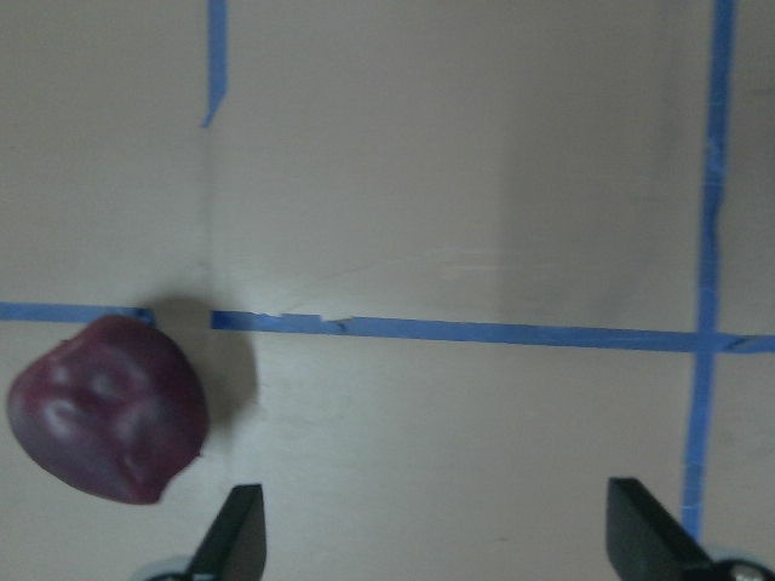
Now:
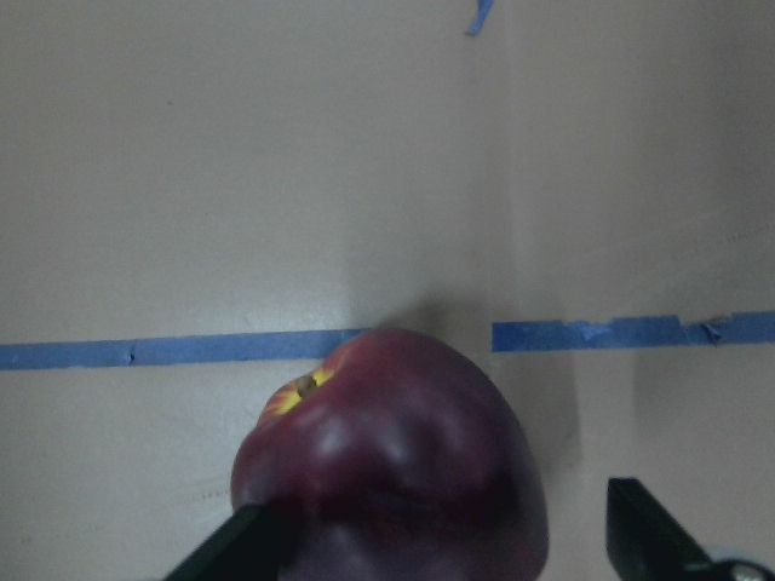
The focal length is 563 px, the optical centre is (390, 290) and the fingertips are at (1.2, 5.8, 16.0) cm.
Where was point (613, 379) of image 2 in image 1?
[281, 352]
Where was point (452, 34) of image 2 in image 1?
[190, 125]
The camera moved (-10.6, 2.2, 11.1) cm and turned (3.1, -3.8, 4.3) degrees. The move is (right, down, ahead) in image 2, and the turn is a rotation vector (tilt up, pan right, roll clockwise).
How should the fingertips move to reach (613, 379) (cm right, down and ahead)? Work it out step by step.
Match in image 1: (281, 352)
Lens distortion: small
Corrected for the turn = (281, 352) rotated by (-3.1, 3.8, -4.3) degrees = (325, 389)
Disparity in x = 325 - 613 = -288 px
Pixels from centre = 325 - 390 = -65 px
Depth = (focal length * move right - pixels from centre * move ahead) / disparity = (563 * (-10.6) - (-65) * 11.1) / (-288) = (-5967.8 - (-721.5)) / (-288) = -5246.3 / (-288) = 18.2 cm
Right of the camera = (x - centre x) * depth / focal length = (613 - 390) * 18.2 / 563 = 7.2 cm
Down from the camera = (y - centre y) * depth / focal length = (379 - 290) * 18.2 / 563 = 2.9 cm
Offset = (right, down, depth) - fingertips = (7.2, 2.9, 18.2) - (1.2, 5.8, 16.0) = (6.0, -2.9, 2.2) cm
Between the fingers? no
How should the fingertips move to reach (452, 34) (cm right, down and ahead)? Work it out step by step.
Match in image 1: (190, 125)
Lens distortion: small
Corrected for the turn = (190, 125) rotated by (-3.1, 3.8, -4.3) degrees = (223, 174)
Disparity in x = 223 - 452 = -229 px
Pixels from centre = 223 - 390 = -167 px
Depth = (focal length * move right - pixels from centre * move ahead) / disparity = (563 * (-10.6) - (-167) * 11.1) / (-229) = (-5967.8 - (-1853.7)) / (-229) = -4114.1 / (-229) = 18.0 cm
Right of the camera = (x - centre x) * depth / focal length = (452 - 390) * 18.0 / 563 = 2.0 cm
Down from the camera = (y - centre y) * depth / focal length = (34 - 290) * 18.0 / 563 = -8.2 cm
Offset = (right, down, depth) - fingertips = (2.0, -8.2, 18.0) - (1.2, 5.8, 16.0) = (0.8, -14.0, 2.0) cm
Between the fingers? no
